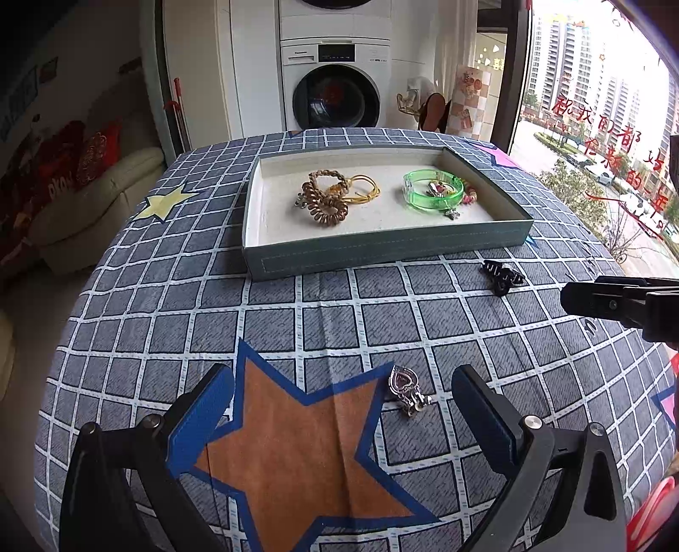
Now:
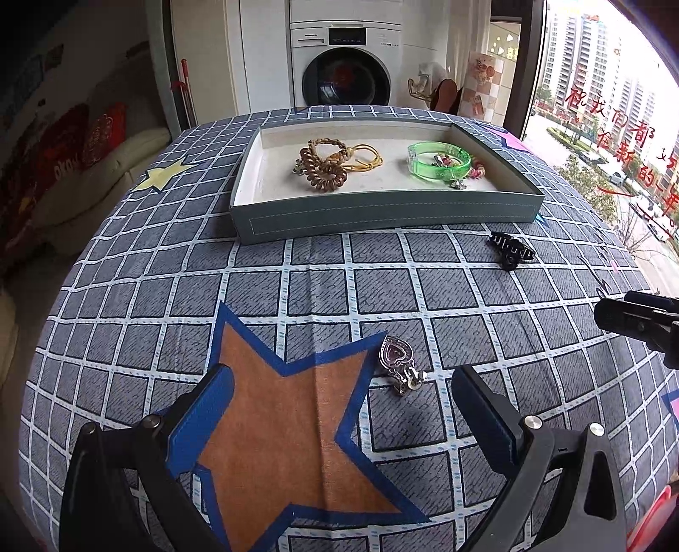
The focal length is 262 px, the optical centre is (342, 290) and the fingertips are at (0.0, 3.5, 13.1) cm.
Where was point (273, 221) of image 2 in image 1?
[284, 260]
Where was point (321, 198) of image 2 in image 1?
[328, 238]
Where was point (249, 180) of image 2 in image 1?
[254, 215]
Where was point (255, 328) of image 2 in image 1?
[275, 362]
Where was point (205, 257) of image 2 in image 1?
[219, 294]
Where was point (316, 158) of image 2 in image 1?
[318, 192]
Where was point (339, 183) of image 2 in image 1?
[341, 217]
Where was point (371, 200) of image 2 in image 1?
[373, 237]
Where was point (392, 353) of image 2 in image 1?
[400, 381]
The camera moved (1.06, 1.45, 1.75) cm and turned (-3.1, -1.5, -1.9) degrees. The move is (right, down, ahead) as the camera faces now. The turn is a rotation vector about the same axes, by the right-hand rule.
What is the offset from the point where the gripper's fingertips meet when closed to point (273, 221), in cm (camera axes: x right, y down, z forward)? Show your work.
In image 1: (284, 260)
Lens distortion: too large to triangulate
Depth by eye ~ 17.8 cm
Right of the camera ~ -4.9 cm
Down from the camera ~ -4.9 cm
From the fingertips = (right, down, depth) - fingertips = (-4.9, -4.9, 17.8) - (0.0, 3.5, 13.1) = (-4.9, -8.4, 4.7) cm
Between the fingers? no
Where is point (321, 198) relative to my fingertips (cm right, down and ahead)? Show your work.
In image 1: (328, 238)
Lens distortion: too large to triangulate
Depth by eye ~ 17.0 cm
Right of the camera ~ -1.4 cm
Down from the camera ~ -6.2 cm
From the fingertips = (right, down, depth) - fingertips = (-1.4, -6.2, 17.0) - (0.0, 3.5, 13.1) = (-1.4, -9.7, 3.9) cm
Between the fingers? no
